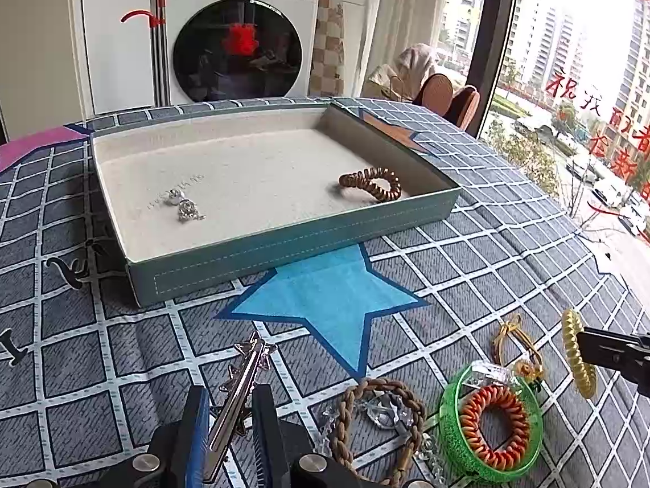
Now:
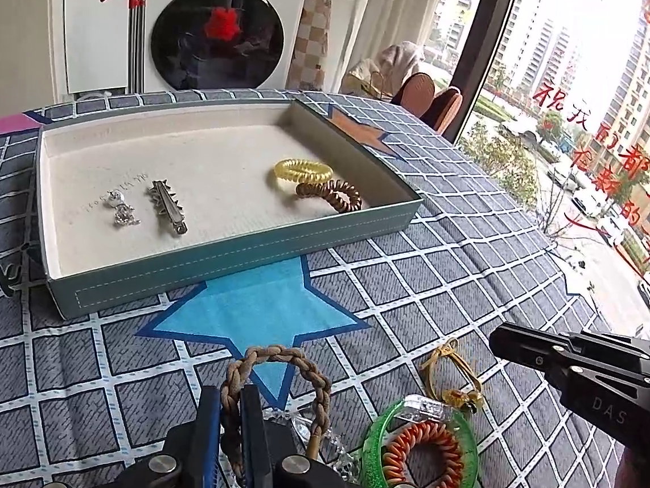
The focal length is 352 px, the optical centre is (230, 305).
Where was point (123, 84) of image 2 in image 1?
[150, 103]
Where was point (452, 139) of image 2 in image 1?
[475, 136]
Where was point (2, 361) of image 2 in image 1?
[75, 350]
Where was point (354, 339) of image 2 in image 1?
[417, 315]
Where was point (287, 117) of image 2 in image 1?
[324, 120]
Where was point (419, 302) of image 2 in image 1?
[469, 281]
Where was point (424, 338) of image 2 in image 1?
[478, 313]
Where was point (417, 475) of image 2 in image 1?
[489, 437]
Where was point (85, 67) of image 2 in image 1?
[110, 88]
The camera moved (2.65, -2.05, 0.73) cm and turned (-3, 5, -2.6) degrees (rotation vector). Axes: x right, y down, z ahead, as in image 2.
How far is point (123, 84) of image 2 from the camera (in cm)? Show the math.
In image 1: (150, 103)
Lens distortion: too large to triangulate
Depth: about 109.0 cm
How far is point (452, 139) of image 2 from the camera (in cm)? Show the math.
In image 1: (475, 136)
Lens distortion: too large to triangulate
Depth: about 103.1 cm
